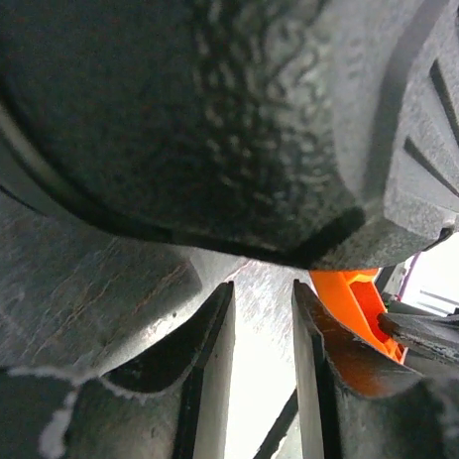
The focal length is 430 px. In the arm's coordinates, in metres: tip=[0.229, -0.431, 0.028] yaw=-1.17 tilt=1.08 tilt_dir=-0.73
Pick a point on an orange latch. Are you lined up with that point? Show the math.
Orange latch: pixel (345, 287)
Where the gripper would land if it went straight down: (263, 292)
Offset right in the image ≈ -0.007 m, ignoring height (the point only appears right of the landing spot because of the viewpoint)
Offset up in the image ≈ 0.017 m
Image right, in the arm's axes = (cos(yaw), sin(yaw)) = (cos(-1.17), sin(-1.17)) = (0.390, -0.921)
Image up, in the arm's axes = (-sin(yaw), cos(yaw)) = (0.921, 0.390)
Move = offset right · image right + offset up · image up = -0.007 · (0.390, -0.921) + 0.017 · (0.921, 0.390) = (0.013, 0.013) m
New position = tip + move = (0.229, -0.431) + (0.013, 0.013) = (0.242, -0.418) m
Distance to move = √(0.013² + 0.013²) = 0.018 m
Lined up (within 0.02 m)? 0.018 < 0.02, so yes
